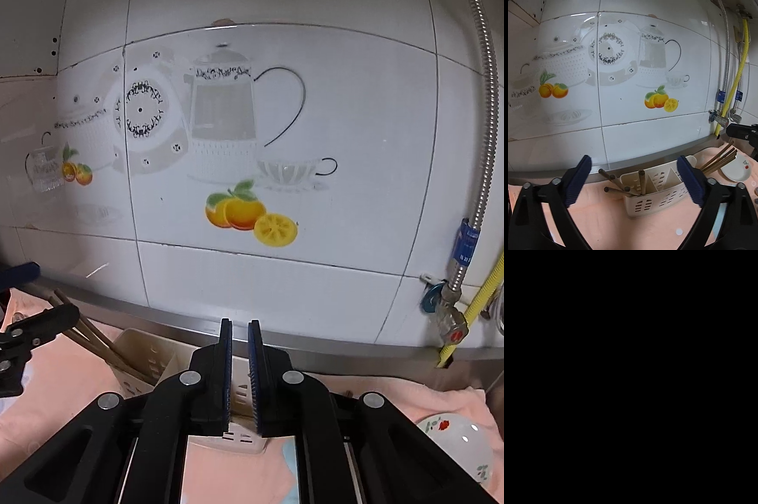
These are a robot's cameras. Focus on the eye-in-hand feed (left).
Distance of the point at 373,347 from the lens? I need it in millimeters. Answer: 310mm, roughly.
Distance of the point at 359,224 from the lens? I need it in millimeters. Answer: 253mm, roughly.
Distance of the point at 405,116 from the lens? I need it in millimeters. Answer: 194mm, roughly.
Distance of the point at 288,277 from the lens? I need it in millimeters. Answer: 297mm, roughly.
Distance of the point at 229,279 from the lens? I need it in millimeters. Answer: 314mm, roughly.
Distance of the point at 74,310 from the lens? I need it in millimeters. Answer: 177mm, roughly.
